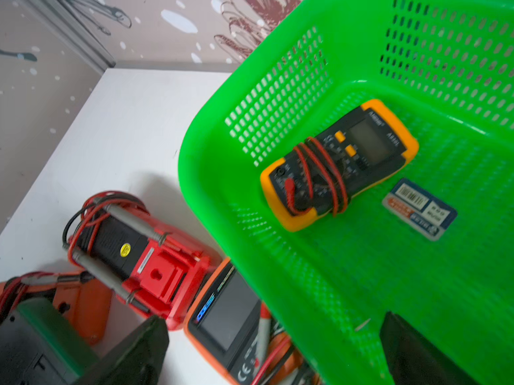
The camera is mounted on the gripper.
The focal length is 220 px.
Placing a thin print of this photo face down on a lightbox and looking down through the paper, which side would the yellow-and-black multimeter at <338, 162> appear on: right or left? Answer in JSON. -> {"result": "left"}
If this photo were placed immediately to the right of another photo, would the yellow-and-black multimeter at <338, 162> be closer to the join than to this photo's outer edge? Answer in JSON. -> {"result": "no"}
